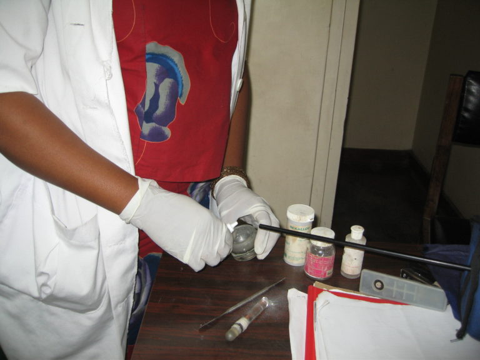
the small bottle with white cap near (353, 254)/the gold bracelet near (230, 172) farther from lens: the gold bracelet
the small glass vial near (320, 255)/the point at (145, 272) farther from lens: the point at (145, 272)
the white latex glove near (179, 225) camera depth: 66.5cm
